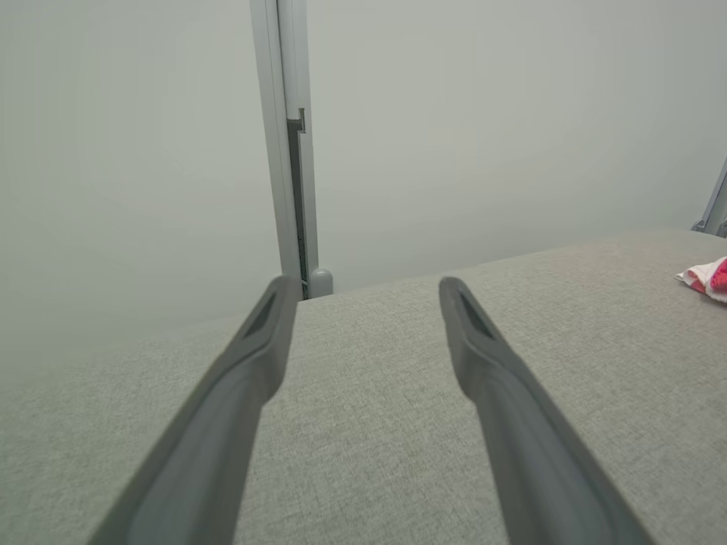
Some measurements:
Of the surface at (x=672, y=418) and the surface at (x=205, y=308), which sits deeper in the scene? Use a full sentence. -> Of the surface at (x=672, y=418) and the surface at (x=205, y=308), the more remote from the camera is the surface at (x=205, y=308).
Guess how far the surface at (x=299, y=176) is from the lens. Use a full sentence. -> Relative to the camera, the surface at (x=299, y=176) sits at a depth of 56.6 centimeters.
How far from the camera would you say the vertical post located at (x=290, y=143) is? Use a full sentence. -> The scene depth at the vertical post located at (x=290, y=143) is 54.1 centimeters.
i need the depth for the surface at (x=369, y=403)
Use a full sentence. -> The surface at (x=369, y=403) has a depth from the camera of 22.3 centimeters.
